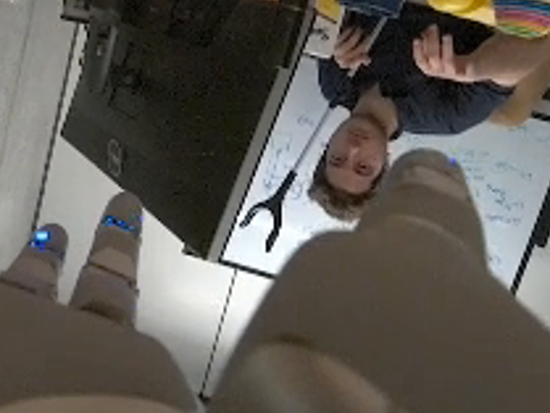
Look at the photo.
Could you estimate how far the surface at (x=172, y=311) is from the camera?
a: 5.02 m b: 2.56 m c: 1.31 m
b

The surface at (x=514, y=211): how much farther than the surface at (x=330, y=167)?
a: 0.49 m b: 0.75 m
b

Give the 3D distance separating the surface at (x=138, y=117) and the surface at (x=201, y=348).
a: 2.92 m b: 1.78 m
b

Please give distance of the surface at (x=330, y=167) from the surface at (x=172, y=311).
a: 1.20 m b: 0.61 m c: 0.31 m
a

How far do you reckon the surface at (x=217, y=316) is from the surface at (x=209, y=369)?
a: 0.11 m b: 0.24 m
b

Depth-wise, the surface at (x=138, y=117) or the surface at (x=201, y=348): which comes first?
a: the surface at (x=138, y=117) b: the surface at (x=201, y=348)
a

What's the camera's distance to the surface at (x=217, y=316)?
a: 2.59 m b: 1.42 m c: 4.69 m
a

